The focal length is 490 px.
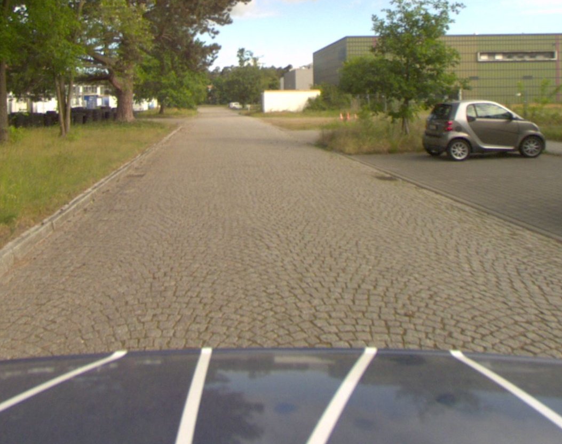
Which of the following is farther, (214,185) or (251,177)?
(251,177)

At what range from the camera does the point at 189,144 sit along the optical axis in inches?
743

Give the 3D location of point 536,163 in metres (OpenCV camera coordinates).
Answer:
(6.34, -1.61, 13.43)

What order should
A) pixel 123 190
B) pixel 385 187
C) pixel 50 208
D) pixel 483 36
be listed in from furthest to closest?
pixel 483 36 > pixel 385 187 > pixel 123 190 > pixel 50 208

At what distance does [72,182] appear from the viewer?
28.6 ft

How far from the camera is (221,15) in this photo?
26098mm

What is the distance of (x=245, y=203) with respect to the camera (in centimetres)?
821

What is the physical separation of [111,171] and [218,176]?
8.09ft

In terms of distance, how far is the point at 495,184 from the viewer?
1061 centimetres

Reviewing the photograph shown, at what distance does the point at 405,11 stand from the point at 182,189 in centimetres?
1127

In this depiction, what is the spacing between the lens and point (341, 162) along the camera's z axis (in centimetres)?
1436

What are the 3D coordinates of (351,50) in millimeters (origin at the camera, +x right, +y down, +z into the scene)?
(9631, -23404, 66020)

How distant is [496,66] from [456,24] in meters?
59.6

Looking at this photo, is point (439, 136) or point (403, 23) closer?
point (439, 136)

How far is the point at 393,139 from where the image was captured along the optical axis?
55.9ft

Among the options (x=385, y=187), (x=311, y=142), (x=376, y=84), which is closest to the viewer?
(x=385, y=187)

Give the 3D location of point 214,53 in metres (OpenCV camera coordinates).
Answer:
(-4.45, -11.18, 31.10)

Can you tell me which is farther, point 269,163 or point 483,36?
point 483,36

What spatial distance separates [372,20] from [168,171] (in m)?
8.92

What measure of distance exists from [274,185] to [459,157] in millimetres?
5741

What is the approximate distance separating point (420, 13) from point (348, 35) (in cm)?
5349

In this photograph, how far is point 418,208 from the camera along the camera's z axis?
27.1 ft

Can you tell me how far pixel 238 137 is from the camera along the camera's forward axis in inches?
862
